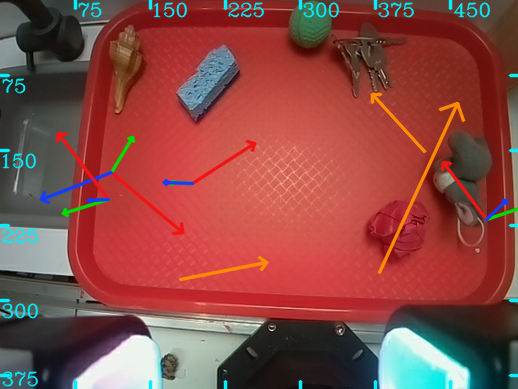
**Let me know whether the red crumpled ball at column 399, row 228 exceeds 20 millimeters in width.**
Yes.

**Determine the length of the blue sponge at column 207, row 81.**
67 millimeters.

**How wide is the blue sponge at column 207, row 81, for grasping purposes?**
30 millimeters.

